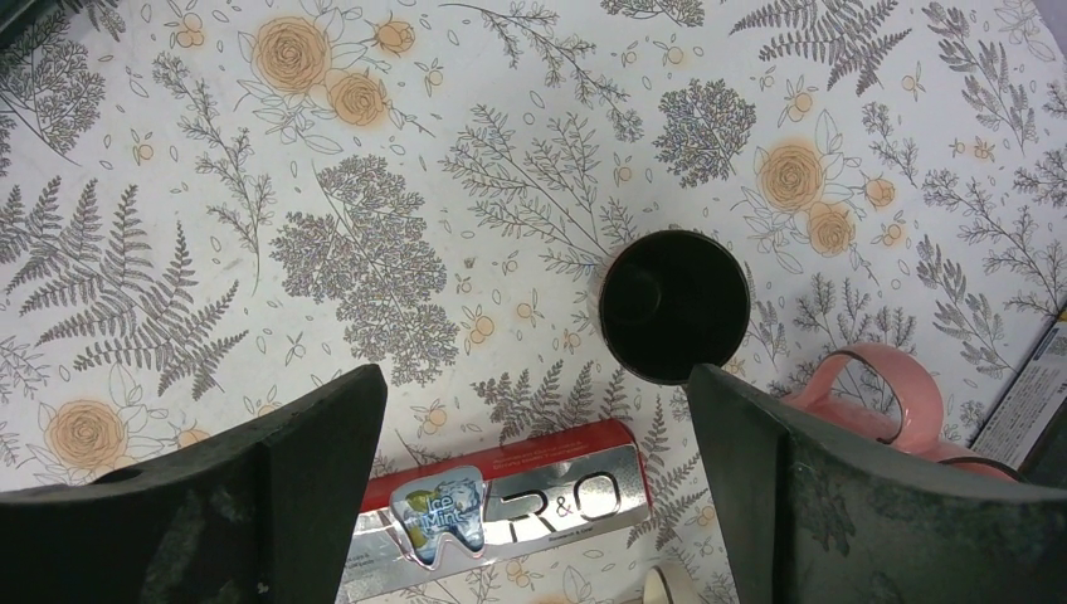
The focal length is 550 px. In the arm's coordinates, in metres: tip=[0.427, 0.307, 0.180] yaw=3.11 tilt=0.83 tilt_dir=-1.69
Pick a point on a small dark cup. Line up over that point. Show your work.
Small dark cup: at (675, 306)
Going straight down, the gripper lands at: (510, 325)
Offset right in the picture: about 0.089 m
Offset up in the picture: about 0.012 m
Picture right, in the arm's axes = (cos(yaw), sin(yaw)) = (cos(3.11), sin(3.11)) = (-1.000, 0.032)
Picture up, in the arm's axes = (-sin(yaw), cos(yaw)) = (-0.032, -1.000)
Move = offset right * picture right + offset up * picture up = 0.089 * (-1.000, 0.032) + 0.012 * (-0.032, -1.000) = (-0.089, -0.009) m
Goal = tip + move = (0.427, 0.307) + (-0.089, -0.009) = (0.338, 0.298) m
Length of the move = sqrt((-0.089)^2 + (-0.009)^2) = 0.089 m
Already lined up (within 0.02 m)? 0.089 >= 0.02, so no
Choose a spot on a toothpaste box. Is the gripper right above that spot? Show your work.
Toothpaste box: at (503, 503)
Going straight down, the gripper lands at: (510, 325)
Offset right in the picture: about -0.005 m
Offset up in the picture: about -0.089 m
Picture right, in the arm's axes = (cos(yaw), sin(yaw)) = (cos(3.11), sin(3.11)) = (-1.000, 0.032)
Picture up, in the arm's axes = (-sin(yaw), cos(yaw)) = (-0.032, -1.000)
Move = offset right * picture right + offset up * picture up = -0.005 * (-1.000, 0.032) + (-0.089) * (-0.032, -1.000) = (0.008, 0.089) m
Goal = tip + move = (0.427, 0.307) + (0.008, 0.089) = (0.435, 0.396) m
Length of the move = sqrt(0.008^2 + 0.089^2) = 0.089 m
Lined up (within 0.02 m)? 0.089 >= 0.02, so no
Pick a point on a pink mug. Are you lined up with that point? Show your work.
Pink mug: at (920, 400)
Going straight down, the gripper lands at: (510, 325)
Offset right in the picture: about 0.164 m
Offset up in the picture: about -0.024 m
Picture right, in the arm's axes = (cos(yaw), sin(yaw)) = (cos(3.11), sin(3.11)) = (-1.000, 0.032)
Picture up, in the arm's axes = (-sin(yaw), cos(yaw)) = (-0.032, -1.000)
Move = offset right * picture right + offset up * picture up = 0.164 * (-1.000, 0.032) + (-0.024) * (-0.032, -1.000) = (-0.163, 0.029) m
Goal = tip + move = (0.427, 0.307) + (-0.163, 0.029) = (0.264, 0.336) m
Length of the move = sqrt((-0.163)^2 + 0.029^2) = 0.166 m
Lined up (within 0.02 m)? 0.166 >= 0.02, so no
